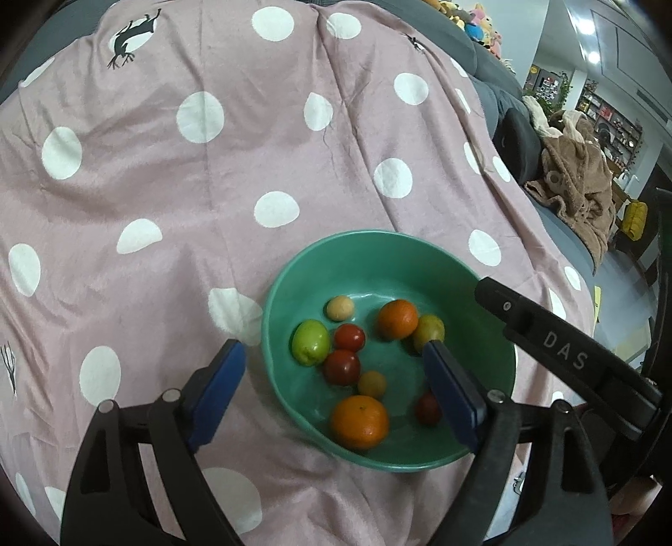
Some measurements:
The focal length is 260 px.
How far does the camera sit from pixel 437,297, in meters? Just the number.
0.265

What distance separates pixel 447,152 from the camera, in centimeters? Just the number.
38.6

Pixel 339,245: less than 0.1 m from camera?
No

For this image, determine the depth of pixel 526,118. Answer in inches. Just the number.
30.4

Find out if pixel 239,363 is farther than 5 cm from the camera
Yes

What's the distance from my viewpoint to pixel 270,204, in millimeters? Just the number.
361

